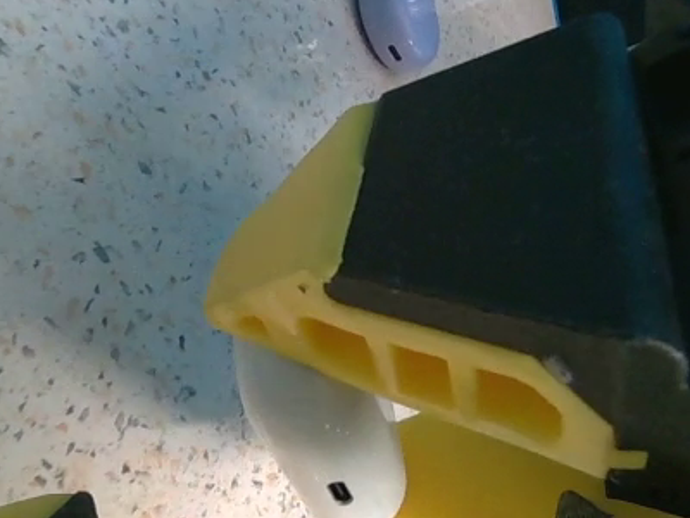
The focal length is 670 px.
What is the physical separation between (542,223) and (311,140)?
165 millimetres

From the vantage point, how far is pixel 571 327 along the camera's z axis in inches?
2.48

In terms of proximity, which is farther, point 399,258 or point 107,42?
point 107,42

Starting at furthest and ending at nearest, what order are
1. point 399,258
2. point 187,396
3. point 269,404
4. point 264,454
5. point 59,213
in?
point 264,454, point 187,396, point 59,213, point 269,404, point 399,258

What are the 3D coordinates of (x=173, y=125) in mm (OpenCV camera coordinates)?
(-44, -34, 170)

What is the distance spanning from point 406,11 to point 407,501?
0.207m

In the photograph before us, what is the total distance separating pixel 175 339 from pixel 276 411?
5.6cm

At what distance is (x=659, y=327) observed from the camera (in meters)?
0.061

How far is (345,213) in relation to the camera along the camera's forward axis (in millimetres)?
84

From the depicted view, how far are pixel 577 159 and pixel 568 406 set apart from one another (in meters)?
0.027

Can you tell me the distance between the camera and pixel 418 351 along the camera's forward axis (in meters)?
0.078

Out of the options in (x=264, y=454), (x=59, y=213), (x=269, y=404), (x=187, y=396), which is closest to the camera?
(x=269, y=404)

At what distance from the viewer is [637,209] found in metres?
0.069

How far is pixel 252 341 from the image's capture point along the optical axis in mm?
103

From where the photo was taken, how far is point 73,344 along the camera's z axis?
5.18 inches

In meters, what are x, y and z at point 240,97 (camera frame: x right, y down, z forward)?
(-0.031, -0.047, 0.198)

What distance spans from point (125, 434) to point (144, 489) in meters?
0.013

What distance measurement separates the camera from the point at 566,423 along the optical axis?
7.1 cm

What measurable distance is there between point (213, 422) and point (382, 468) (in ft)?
0.202

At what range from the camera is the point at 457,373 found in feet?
0.251

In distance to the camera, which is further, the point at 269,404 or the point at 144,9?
the point at 144,9

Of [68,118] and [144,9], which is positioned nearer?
[68,118]

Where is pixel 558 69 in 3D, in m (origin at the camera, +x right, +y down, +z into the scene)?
(0.027, -0.024, 0.086)
